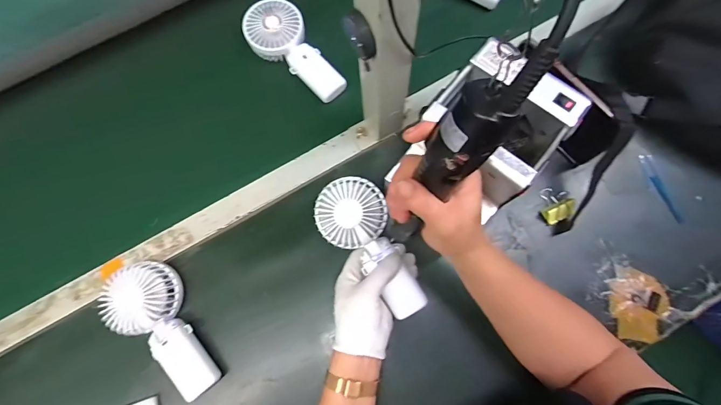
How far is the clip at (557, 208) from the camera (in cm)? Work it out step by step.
Opposite edges: (550, 187), (550, 225)
True span across the view ~ 5.2 cm
Span in the image = 225 - 187 = 38 px
Focal length ~ 350 px
Depth = focal length * true span / span in the image = 350 * 5.2 / 38 = 47.9 cm
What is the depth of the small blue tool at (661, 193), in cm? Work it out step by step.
Opposite edges: (643, 154), (678, 223)
True span across the view ~ 10.5 cm
Span in the image = sqrt((678 - 643)**2 + (223 - 154)**2) = 77 px
Depth = focal length * true span / span in the image = 350 * 10.5 / 77 = 47.7 cm
